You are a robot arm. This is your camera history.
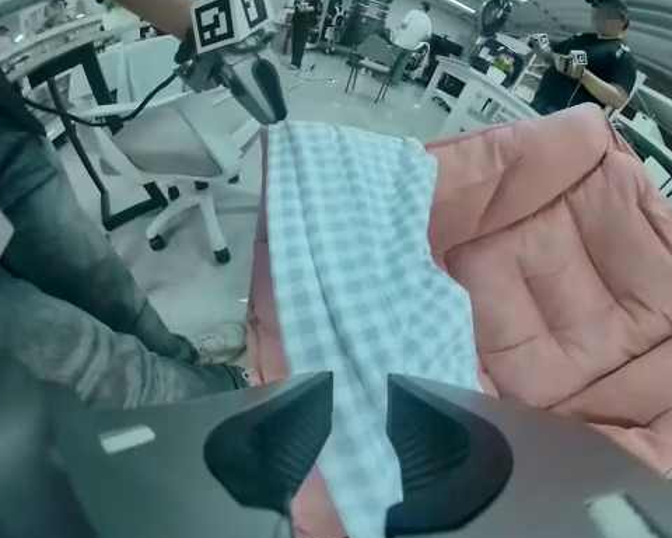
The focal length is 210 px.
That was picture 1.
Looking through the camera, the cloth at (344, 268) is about 18.1 cm away.
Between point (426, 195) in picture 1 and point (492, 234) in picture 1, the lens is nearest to point (426, 195) in picture 1.
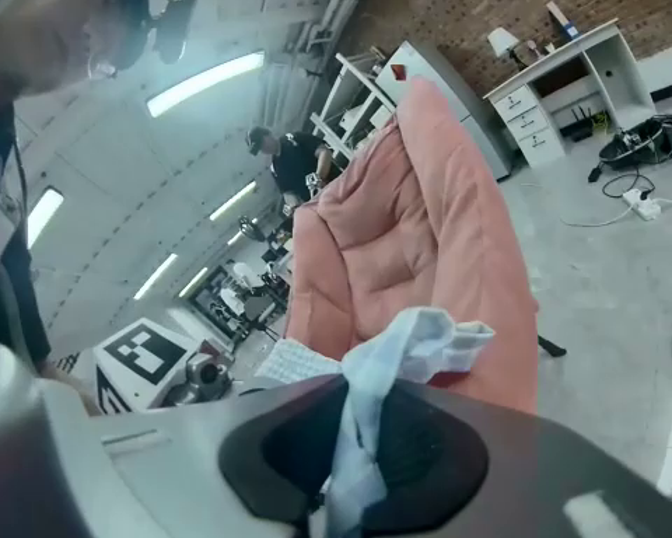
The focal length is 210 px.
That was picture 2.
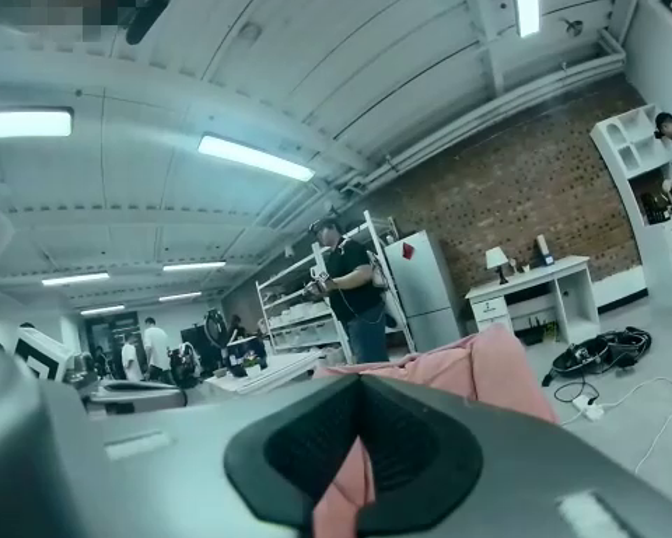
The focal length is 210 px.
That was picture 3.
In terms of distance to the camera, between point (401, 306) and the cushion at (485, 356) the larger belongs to point (401, 306).
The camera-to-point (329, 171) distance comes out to 295.2 cm.
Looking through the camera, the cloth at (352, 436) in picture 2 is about 9.6 cm away.
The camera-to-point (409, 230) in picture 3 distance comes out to 280.3 cm.
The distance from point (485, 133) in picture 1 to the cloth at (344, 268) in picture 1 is 37.5 cm.
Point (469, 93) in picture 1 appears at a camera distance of 64.5 cm.
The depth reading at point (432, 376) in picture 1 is 15.4 cm.
